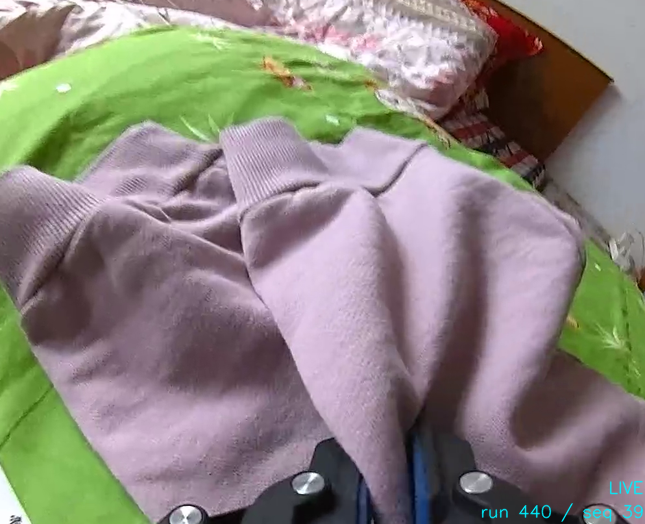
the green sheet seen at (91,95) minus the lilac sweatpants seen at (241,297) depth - 8 cm.
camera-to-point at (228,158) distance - 19 cm.
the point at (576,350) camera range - 24 cm.
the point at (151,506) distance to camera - 9 cm.
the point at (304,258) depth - 15 cm.
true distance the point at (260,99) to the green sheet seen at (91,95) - 12 cm.
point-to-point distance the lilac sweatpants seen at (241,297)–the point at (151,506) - 7 cm.
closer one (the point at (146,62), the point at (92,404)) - The point at (92,404).
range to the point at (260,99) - 27 cm.
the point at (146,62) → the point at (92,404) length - 26 cm.
